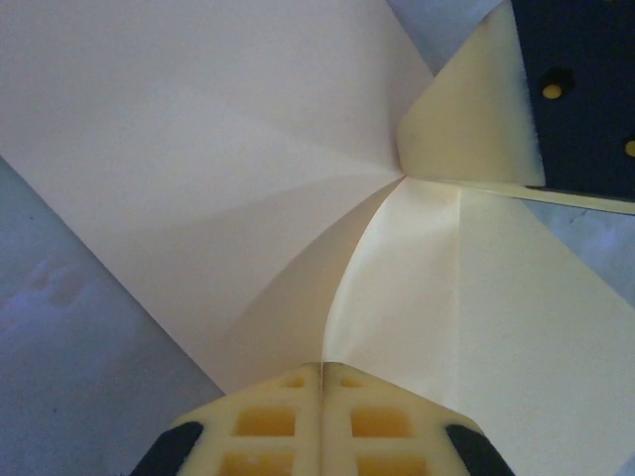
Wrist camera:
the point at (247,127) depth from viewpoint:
0.092 m.
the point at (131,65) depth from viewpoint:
0.084 m.
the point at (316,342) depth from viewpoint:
0.096 m.
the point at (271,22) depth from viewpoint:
0.096 m.
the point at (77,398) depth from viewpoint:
0.077 m.
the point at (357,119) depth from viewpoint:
0.103 m.
